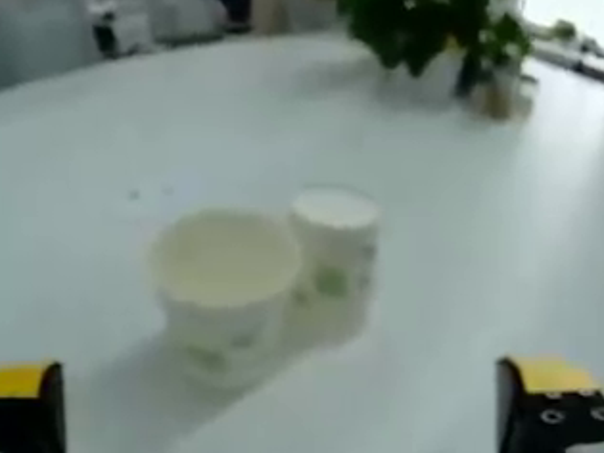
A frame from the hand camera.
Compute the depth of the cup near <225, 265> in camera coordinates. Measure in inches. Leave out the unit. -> 7.5
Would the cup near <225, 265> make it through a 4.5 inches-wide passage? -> Yes
